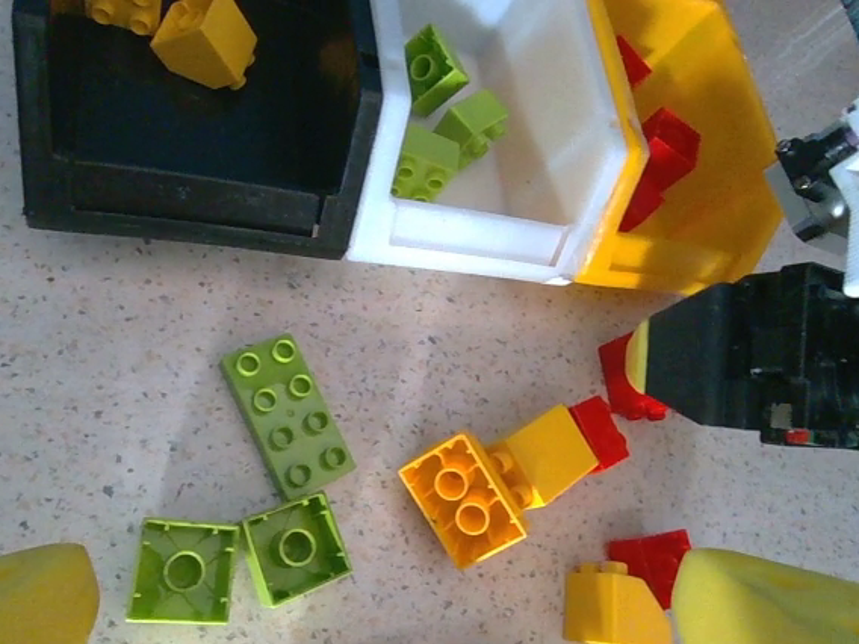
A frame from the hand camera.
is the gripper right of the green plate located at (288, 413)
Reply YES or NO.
YES.
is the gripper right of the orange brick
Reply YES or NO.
NO.
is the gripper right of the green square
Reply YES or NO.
YES.
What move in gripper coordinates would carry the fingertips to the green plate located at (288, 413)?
39 mm left, 53 mm down and 133 mm forward.
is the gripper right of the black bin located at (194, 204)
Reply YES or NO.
YES.
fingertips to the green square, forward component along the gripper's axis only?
92 mm.
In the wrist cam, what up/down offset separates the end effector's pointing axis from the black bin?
25 mm up.
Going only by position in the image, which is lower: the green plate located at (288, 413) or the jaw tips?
The jaw tips.
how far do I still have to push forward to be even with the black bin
156 mm.
